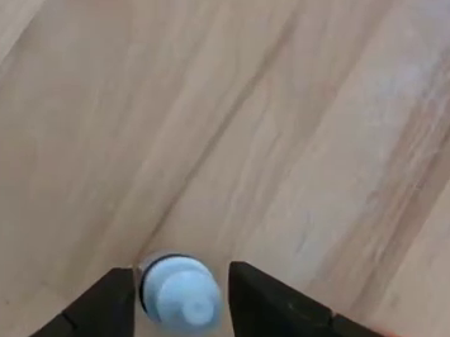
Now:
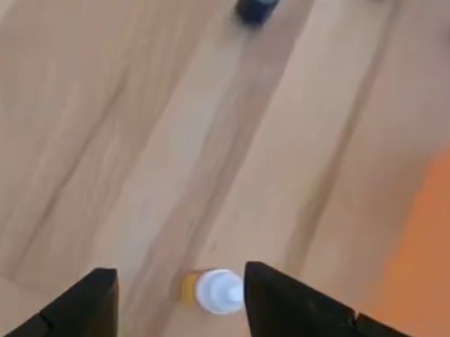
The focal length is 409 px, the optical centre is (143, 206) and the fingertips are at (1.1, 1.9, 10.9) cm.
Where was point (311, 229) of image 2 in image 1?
out of view
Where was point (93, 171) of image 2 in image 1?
[234, 166]
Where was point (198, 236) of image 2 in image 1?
[375, 282]
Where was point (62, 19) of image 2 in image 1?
out of view
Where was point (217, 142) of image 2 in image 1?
[420, 138]
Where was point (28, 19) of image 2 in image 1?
out of view
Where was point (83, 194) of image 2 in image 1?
[215, 199]
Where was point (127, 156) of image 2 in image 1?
[287, 144]
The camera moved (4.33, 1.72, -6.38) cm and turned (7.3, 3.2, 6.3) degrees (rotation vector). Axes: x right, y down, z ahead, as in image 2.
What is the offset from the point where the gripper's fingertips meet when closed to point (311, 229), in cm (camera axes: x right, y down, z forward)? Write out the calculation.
In image 1: out of view, so can't triangulate
Depth by eye: about 19.8 cm
Right of the camera = (x - centre x) * depth / focal length = (311 - 143) * 19.8 / 409 = 8.1 cm
Down from the camera = (y - centre y) * depth / focal length = (229 - 206) * 19.8 / 409 = 1.1 cm
From the fingertips = (right, down, depth) - fingertips = (8.1, 1.1, 19.8) - (1.1, 1.9, 10.9) = (7.0, -0.8, 8.9) cm
If I closed now, would that point be between the fingertips? no
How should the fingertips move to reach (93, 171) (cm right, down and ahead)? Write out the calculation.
In image 1: (234, 166)
Lens distortion: small
Without the rotation = (234, 166) rotated by (-7.3, -3.2, -6.3) degrees = (208, 210)
Shift in x = 208 - 93 = 115 px
Pixels from centre = 208 - 143 = 65 px
Depth = (focal length * move right - pixels from centre * move ahead) / shift = (409 * 4.33 - 65 * (-6.38)) / 115 = (1770.97 - (-414.7)) / 115 = 2185.67 / 115 = 19.0 cm
Right of the camera = (x - centre x) * depth / focal length = (93 - 143) * 19.0 / 409 = -2.3 cm
Down from the camera = (y - centre y) * depth / focal length = (171 - 206) * 19.0 / 409 = -1.6 cm
From the fingertips = (right, down, depth) - fingertips = (-2.3, -1.6, 19.0) - (1.1, 1.9, 10.9) = (-3.4, -3.5, 8.1) cm
If I closed now, would that point be between the fingertips? no
